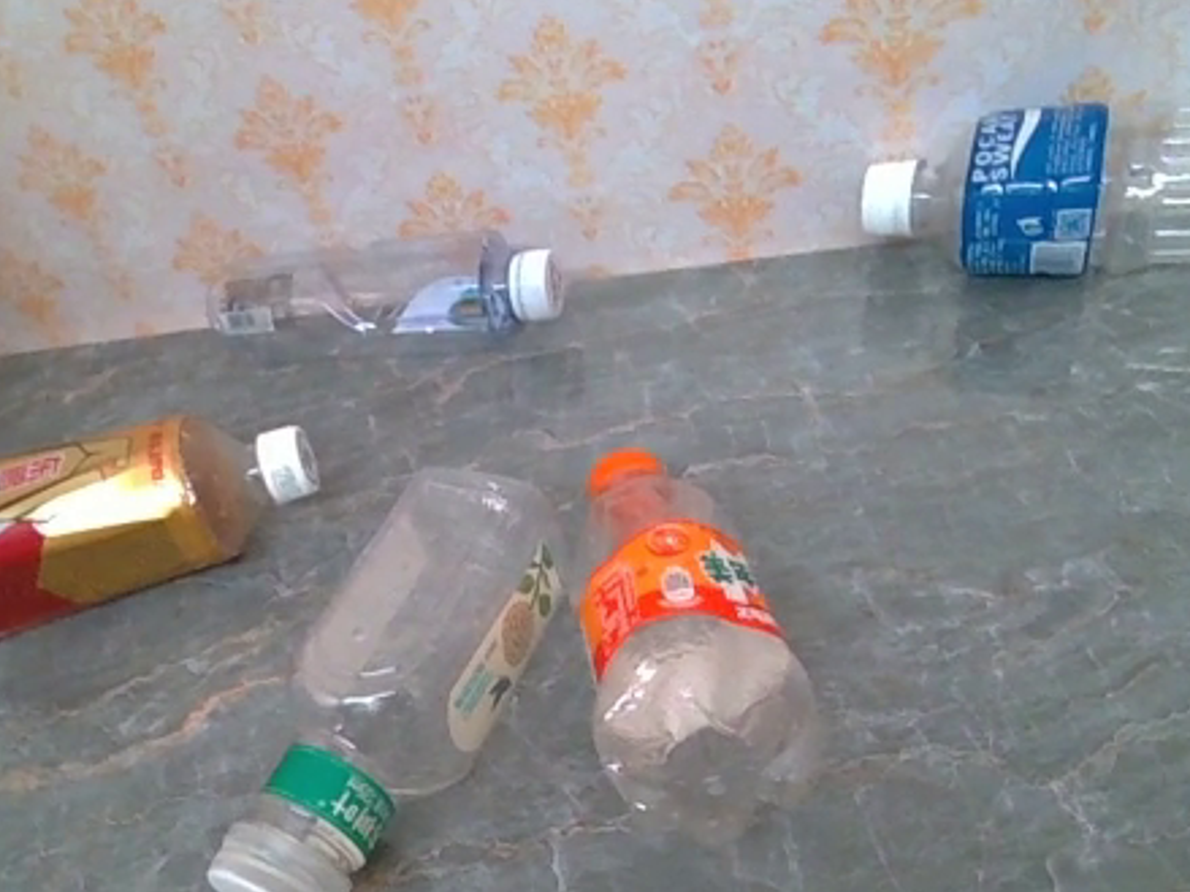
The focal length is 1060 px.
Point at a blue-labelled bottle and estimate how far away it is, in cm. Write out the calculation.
Position in the image: (1069, 188)
Edges: (1082, 104), (1088, 269)
Size in pixels = sqrt((1088 - 1082)^2 + (269 - 104)^2) = 165 px
True size: about 6.2 cm
Distance = focal length * true size / size in pixels = 1060 * 6.2 / 165 = 39.8 cm
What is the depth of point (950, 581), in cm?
35.8
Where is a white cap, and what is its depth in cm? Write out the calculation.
Position in the image: (285, 454)
Edges: (275, 429), (297, 496)
Size in pixels = sqrt((297 - 275)^2 + (496 - 429)^2) = 71 px
True size: about 2.9 cm
Distance = focal length * true size / size in pixels = 1060 * 2.9 / 71 = 43.3 cm
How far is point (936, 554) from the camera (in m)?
0.366
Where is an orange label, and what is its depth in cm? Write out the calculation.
Position in the image: (684, 568)
Edges: (582, 611), (748, 573)
Size in pixels = sqrt((748 - 582)^2 + (611 - 573)^2) = 170 px
True size: about 5.2 cm
Distance = focal length * true size / size in pixels = 1060 * 5.2 / 170 = 32.4 cm
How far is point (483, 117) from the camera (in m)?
0.503
